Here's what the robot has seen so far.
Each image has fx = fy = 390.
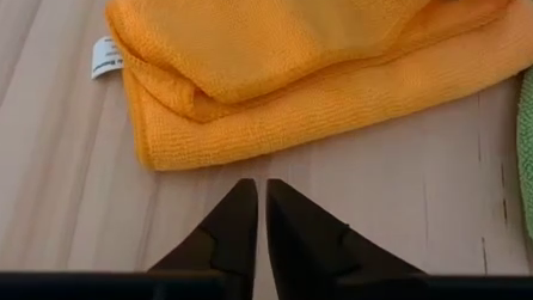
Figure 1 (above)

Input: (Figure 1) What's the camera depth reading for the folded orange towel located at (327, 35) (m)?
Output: Approximately 0.173 m.
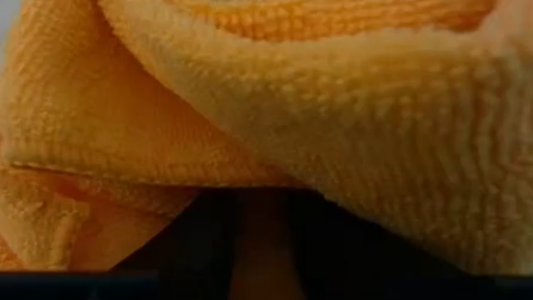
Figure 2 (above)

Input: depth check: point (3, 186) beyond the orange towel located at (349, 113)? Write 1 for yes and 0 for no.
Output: 1
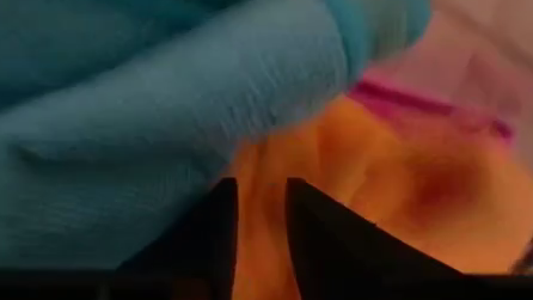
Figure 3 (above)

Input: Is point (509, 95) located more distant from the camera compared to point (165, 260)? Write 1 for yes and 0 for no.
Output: 1
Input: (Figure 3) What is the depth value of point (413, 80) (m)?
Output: It's 0.207 m away.
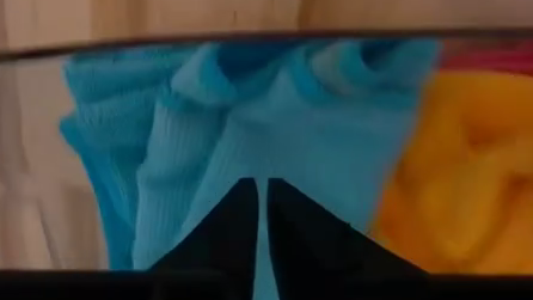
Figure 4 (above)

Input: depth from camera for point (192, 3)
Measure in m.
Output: The camera is 0.164 m from point (192, 3).
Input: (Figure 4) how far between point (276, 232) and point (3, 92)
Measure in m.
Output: Roughly 0.172 m.
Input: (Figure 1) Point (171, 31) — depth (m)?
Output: That's 0.173 m.
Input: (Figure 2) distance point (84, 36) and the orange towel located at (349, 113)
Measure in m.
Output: Just about 0.056 m.
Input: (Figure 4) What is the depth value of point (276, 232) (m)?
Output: I'd say 0.094 m.
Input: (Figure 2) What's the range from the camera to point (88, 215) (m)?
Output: Close to 0.087 m.
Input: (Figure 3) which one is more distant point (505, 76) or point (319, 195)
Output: Point (505, 76) sits farther back.
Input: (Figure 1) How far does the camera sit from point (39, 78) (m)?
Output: 0.198 m or so.
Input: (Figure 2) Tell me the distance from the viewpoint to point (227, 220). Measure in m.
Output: 0.086 m or so.
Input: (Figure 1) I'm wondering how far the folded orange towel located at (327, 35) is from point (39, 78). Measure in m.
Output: They're about 0.152 m apart.
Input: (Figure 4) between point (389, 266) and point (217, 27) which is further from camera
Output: Looks like point (217, 27).
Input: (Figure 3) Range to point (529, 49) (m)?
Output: The depth is 0.248 m.
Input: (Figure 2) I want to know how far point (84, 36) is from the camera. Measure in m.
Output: Maybe 0.076 m.
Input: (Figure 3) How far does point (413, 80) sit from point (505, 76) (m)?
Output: Around 0.075 m.
